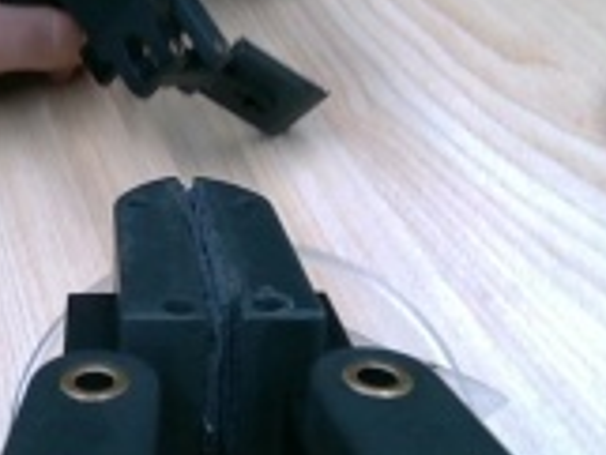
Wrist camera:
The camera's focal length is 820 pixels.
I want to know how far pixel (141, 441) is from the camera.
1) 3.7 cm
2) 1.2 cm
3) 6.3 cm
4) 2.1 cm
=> 3
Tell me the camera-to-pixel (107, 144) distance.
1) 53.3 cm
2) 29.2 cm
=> 2
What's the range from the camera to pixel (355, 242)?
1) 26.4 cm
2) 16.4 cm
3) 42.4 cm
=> 1
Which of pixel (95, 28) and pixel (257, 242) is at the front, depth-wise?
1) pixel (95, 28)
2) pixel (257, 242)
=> 2
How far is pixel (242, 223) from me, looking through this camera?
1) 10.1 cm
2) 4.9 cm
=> 1
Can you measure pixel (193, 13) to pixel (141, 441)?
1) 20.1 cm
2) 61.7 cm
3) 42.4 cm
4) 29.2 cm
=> 1
